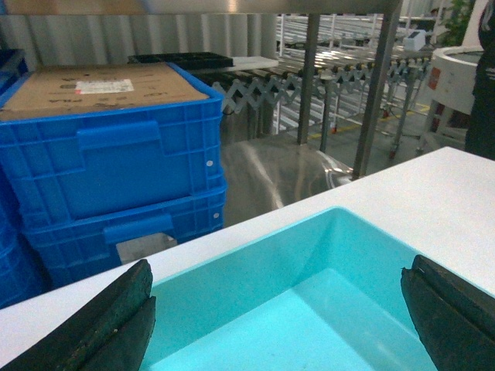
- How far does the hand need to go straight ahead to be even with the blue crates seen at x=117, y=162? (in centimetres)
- 34.1 centimetres
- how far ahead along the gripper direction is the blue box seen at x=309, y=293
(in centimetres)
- 20.8 centimetres
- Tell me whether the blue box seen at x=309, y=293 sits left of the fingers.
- No
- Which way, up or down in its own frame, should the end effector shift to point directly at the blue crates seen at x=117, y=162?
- Down
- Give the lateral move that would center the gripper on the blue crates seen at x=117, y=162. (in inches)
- Left by 8.1 inches
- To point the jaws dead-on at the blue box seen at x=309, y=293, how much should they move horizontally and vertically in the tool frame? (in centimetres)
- Right by 6.4 centimetres and down by 24.7 centimetres
